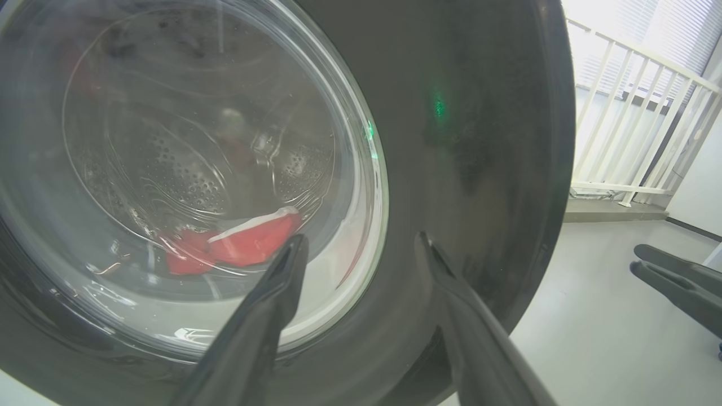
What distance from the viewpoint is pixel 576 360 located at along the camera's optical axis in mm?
682

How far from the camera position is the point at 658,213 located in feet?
4.702

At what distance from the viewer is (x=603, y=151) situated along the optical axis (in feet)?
4.957

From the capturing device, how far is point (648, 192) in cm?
149.4

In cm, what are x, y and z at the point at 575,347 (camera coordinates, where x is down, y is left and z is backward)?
(41.0, -58.2, -72.0)

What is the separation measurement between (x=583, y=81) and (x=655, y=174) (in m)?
0.721

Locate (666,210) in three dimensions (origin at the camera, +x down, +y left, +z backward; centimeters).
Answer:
(7.7, -170.4, -144.5)

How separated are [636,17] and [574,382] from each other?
1734 millimetres

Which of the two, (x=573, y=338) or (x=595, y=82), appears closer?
(x=573, y=338)

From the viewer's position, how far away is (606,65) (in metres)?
1.356

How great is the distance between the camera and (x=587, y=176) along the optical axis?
1.537 m

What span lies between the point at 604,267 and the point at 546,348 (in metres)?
0.580

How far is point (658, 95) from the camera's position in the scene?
4.661 ft

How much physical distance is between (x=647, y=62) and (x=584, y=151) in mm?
550

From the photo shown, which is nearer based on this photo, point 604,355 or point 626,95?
point 604,355

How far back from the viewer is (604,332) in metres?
0.760
